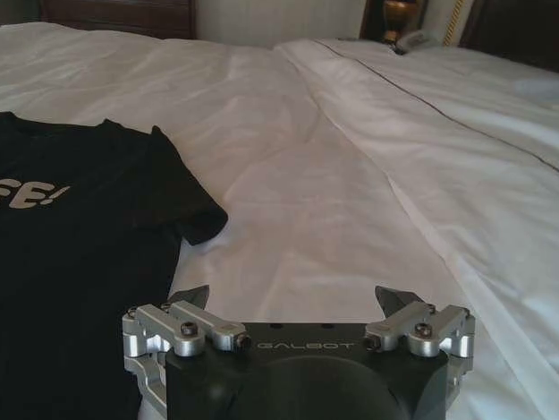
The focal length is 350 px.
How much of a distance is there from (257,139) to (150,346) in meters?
0.55

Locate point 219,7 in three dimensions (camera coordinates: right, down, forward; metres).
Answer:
(-0.550, -1.854, 3.192)

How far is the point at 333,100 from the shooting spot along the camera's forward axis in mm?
957

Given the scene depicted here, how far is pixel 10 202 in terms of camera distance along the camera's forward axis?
0.42 meters

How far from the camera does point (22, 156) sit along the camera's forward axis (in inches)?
19.86

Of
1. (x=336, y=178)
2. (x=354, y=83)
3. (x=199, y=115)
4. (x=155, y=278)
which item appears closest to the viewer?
(x=155, y=278)

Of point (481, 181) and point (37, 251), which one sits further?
point (481, 181)

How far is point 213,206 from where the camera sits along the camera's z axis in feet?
1.46

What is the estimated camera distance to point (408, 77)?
852mm

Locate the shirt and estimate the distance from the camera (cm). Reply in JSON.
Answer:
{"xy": [75, 236], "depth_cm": 38.1}

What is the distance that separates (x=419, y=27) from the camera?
2.40 m

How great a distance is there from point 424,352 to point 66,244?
37.5 centimetres

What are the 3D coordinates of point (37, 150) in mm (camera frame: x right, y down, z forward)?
(-367, -91, 523)

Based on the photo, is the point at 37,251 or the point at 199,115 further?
the point at 199,115

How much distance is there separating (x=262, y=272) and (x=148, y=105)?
1.755 feet

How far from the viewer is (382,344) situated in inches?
4.73

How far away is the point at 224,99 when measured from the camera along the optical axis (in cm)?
82.6

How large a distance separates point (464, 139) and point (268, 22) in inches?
127.81
